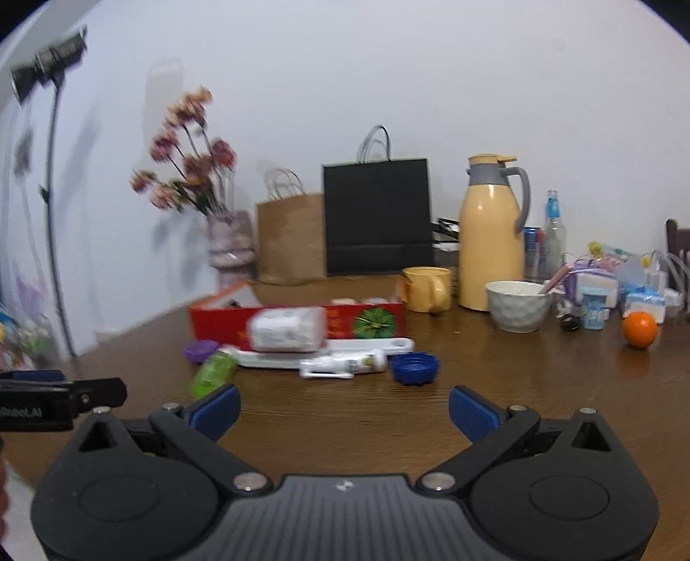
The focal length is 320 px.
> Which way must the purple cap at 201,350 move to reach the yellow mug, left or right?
right
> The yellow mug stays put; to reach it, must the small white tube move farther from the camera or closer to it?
farther
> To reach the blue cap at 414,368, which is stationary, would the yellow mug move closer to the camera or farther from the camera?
closer
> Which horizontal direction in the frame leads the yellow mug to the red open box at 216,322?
left
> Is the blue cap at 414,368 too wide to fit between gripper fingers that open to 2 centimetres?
yes
